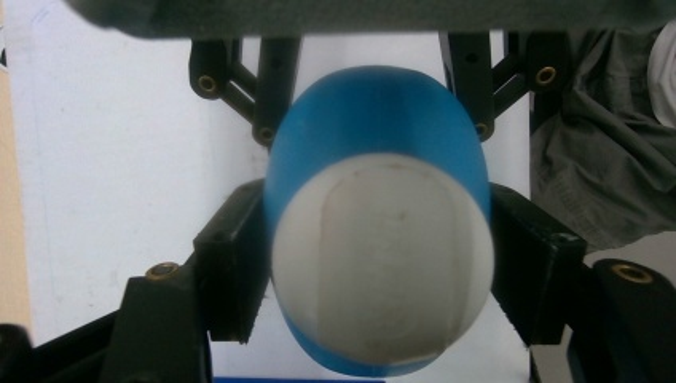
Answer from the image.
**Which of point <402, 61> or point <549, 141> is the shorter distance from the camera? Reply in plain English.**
Point <402, 61>, I think.

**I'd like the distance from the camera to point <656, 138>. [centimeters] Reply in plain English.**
I'd estimate 39.3 centimeters.

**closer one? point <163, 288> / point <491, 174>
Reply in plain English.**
Point <163, 288> is nearer.

